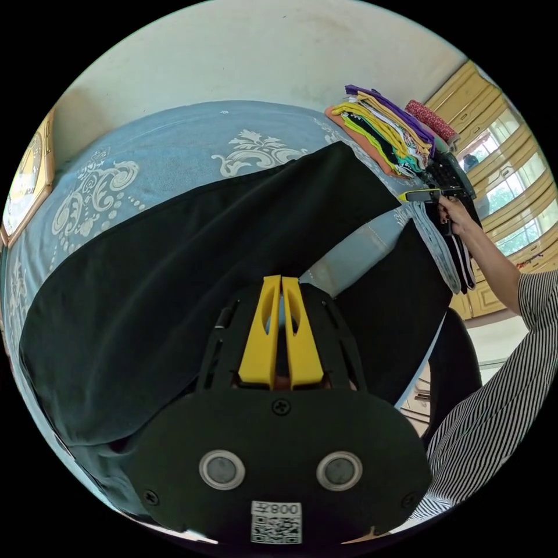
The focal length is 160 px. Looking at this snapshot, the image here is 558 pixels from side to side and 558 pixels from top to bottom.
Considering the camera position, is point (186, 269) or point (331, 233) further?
point (331, 233)

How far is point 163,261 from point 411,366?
1.639ft

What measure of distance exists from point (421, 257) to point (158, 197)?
66.2cm

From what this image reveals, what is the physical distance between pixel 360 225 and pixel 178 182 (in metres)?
0.384

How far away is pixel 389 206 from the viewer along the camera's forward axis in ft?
1.335

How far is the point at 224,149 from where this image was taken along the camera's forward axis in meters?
0.275

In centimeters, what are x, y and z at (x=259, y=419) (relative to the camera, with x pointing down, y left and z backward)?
(4.6, 0.7, -4.3)

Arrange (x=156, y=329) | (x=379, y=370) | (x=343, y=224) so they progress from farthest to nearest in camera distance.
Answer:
1. (x=343, y=224)
2. (x=379, y=370)
3. (x=156, y=329)

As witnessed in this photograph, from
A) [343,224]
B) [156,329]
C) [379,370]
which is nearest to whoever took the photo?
[156,329]

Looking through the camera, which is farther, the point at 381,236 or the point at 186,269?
the point at 381,236

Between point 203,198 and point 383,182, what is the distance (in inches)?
23.80

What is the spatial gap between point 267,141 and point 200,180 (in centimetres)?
22.7

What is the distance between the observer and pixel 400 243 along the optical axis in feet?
1.164

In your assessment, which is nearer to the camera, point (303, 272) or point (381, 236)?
point (303, 272)

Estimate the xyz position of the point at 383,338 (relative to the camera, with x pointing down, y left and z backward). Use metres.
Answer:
(0.101, -0.188, -0.257)

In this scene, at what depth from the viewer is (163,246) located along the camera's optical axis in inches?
7.51

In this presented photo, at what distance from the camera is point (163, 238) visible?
0.635 ft

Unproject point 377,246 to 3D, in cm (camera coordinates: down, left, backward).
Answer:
(-8.5, -21.9, -33.1)

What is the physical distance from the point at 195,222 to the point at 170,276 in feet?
0.292

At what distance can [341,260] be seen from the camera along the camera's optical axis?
28.3cm

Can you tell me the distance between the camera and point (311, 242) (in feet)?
0.899

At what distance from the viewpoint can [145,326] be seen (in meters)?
0.157

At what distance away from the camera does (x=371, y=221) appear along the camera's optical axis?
0.352m
